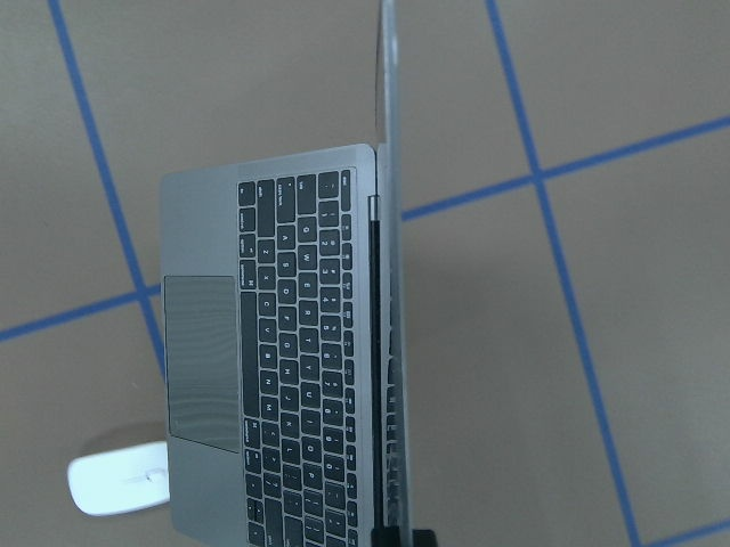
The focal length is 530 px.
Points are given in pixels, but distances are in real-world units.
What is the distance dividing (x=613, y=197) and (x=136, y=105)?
0.463 metres

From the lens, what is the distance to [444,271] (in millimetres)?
510

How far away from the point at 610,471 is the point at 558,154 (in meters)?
0.314

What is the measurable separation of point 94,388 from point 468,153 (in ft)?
1.392

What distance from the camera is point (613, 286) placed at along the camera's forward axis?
513 millimetres

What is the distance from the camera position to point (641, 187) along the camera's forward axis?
1.672 feet

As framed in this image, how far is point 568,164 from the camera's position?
508 millimetres

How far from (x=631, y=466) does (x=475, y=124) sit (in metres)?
0.368

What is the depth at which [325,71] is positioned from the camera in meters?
0.502

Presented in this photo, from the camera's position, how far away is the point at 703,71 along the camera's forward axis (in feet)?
1.661

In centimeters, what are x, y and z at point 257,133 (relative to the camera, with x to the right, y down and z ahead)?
(-10.2, -13.5, 50.3)

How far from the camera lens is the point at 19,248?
503mm

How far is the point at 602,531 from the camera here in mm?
522

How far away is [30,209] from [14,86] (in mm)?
116

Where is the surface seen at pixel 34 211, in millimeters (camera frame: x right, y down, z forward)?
(-314, -61, 502)

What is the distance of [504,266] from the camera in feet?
1.676

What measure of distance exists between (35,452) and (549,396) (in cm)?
50.1

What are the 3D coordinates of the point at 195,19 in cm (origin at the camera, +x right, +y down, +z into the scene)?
(-15.9, -24.1, 49.7)
